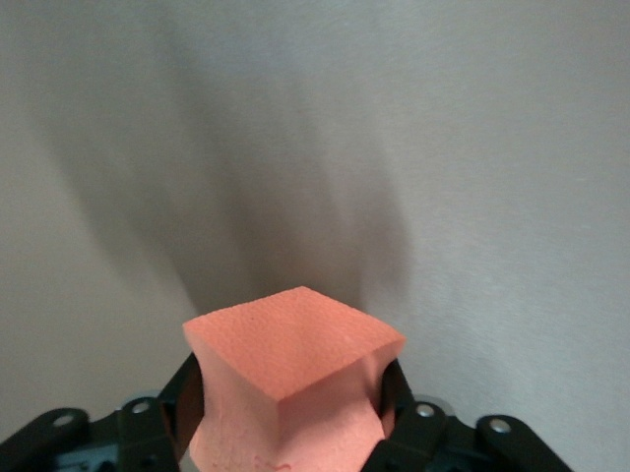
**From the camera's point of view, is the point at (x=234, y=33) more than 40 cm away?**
No

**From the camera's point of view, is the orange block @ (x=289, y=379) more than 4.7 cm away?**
Yes

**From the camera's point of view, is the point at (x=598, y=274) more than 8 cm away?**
Yes

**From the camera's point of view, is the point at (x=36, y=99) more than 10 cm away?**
Yes

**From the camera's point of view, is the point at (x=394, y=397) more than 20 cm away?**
No

